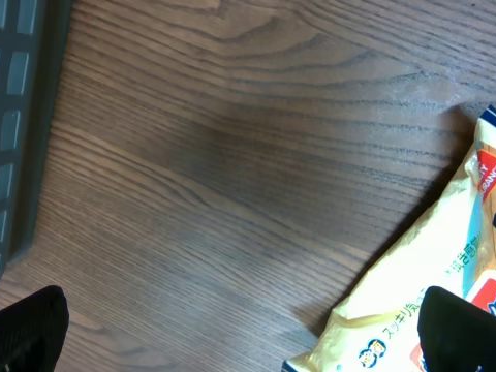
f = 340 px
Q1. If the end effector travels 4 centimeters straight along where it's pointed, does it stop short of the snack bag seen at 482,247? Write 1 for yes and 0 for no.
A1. 1

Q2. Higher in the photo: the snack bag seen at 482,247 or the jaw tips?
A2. the snack bag seen at 482,247

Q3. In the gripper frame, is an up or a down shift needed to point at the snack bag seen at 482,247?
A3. down

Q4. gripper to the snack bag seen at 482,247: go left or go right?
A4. right

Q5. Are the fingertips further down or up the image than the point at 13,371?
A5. up

